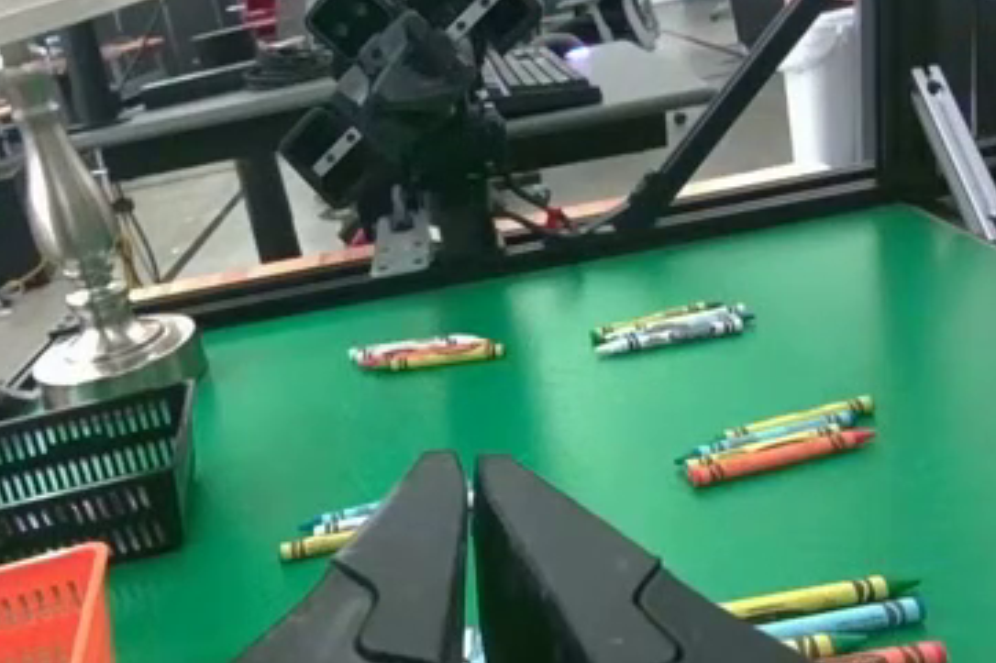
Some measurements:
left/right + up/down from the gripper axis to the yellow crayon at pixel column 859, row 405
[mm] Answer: It's 227 millimetres to the right and 130 millimetres down.
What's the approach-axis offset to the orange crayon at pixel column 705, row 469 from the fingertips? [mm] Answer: Something like 281 millimetres.
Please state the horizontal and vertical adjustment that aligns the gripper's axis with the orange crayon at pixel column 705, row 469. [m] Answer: Aligning the claw with the orange crayon at pixel column 705, row 469 in the gripper's own frame takes 0.140 metres to the right and 0.149 metres down.
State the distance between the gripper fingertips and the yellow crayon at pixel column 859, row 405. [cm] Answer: 40.8 centimetres from the fingertips.
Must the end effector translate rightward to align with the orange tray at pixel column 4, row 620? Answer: No
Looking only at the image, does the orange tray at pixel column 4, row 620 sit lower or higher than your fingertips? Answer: In the image, the orange tray at pixel column 4, row 620 appears lower than the fingertips.
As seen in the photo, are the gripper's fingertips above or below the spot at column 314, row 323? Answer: In the photo, the gripper's fingertips are below the spot at column 314, row 323.
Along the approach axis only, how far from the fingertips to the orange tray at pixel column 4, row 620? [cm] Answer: About 21.3 centimetres, forward only.
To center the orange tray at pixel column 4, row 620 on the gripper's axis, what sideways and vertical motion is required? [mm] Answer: To center the orange tray at pixel column 4, row 620 on the tool axis, the gripper moves 172 millimetres to the left and 185 millimetres down.
